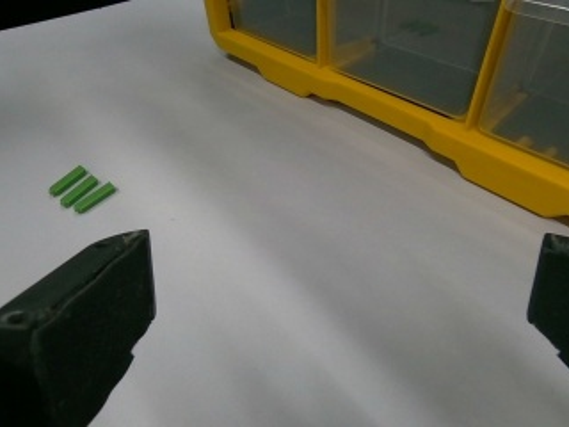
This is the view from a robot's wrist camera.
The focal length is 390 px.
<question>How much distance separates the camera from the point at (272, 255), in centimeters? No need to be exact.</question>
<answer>I'd say 20 cm.</answer>
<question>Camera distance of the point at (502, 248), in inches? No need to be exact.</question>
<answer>Approximately 7 in.</answer>
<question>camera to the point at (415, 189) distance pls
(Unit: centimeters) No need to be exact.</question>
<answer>Estimated at 22 cm.</answer>
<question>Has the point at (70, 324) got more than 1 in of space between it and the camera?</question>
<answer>Yes</answer>
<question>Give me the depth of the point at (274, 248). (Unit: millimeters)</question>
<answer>It's 201 mm away.</answer>
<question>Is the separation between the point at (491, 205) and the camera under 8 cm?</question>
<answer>No</answer>
